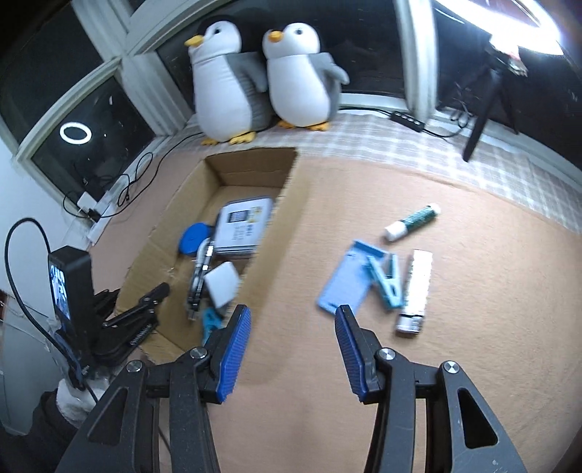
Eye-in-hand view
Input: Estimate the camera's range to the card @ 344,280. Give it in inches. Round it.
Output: Around 8 inches
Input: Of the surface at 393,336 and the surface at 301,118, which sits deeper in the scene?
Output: The surface at 301,118
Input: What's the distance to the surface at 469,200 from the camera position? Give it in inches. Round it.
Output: Around 8 inches
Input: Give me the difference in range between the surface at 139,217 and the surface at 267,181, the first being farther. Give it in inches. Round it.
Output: Around 4 inches
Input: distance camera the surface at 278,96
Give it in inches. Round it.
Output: Around 13 inches
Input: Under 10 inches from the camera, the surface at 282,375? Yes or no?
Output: Yes
